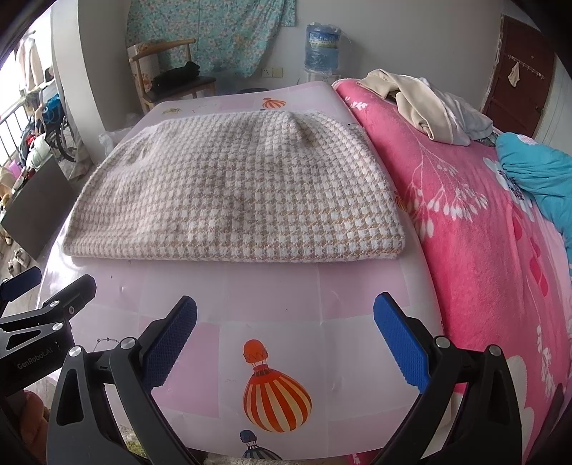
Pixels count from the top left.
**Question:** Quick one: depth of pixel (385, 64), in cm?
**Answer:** 132.8 cm.

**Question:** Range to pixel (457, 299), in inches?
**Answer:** 7.4 in.

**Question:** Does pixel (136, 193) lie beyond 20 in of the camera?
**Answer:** No.

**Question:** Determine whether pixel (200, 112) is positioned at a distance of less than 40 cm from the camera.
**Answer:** No.

